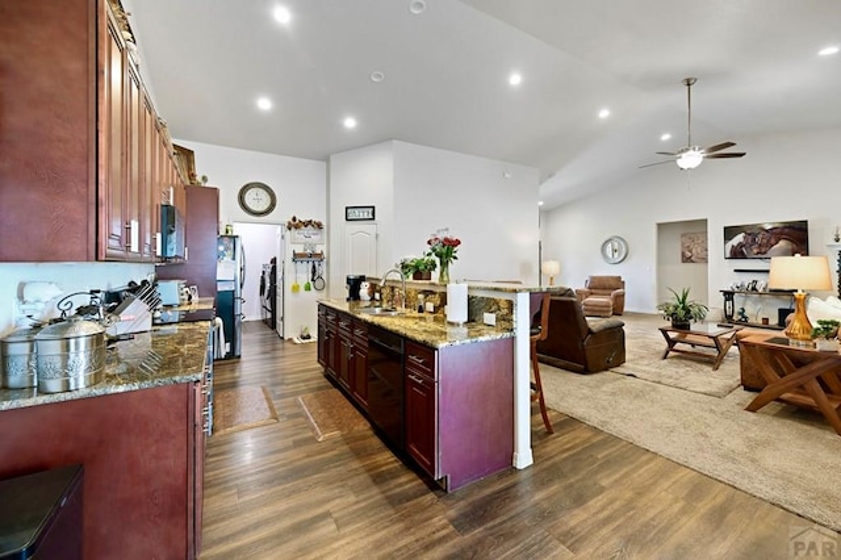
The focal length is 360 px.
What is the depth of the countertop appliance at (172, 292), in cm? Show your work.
Endpoints: (155, 287), (185, 287)
Actual span ≈ 29.0 cm
Span in the image = 185 - 155 = 30 px
Distance from the camera = focal length · actual span / span in the image = 360 · 29.0 / 30 = 348.0 cm
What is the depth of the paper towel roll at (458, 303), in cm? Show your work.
Endpoints: (457, 283), (456, 324)
Actual span ≈ 30.2 cm
Span in the image = √((457 - 456)² + (324 - 283)²) = 41 px
Distance from the camera = focal length · actual span / span in the image = 360 · 30.2 / 41 = 265.2 cm
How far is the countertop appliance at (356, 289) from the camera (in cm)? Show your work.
Endpoints: (355, 275), (355, 301)
Actual span ≈ 34.7 cm
Span in the image = 301 - 275 = 26 px
Distance from the camera = focal length · actual span / span in the image = 360 · 34.7 / 26 = 480.5 cm
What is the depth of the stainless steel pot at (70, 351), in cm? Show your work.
Endpoints: (71, 318), (71, 391)
Actual span ≈ 26.1 cm
Span in the image = 391 - 318 = 73 px
Distance from the camera = focal length · actual span / span in the image = 360 · 26.1 / 73 = 128.7 cm
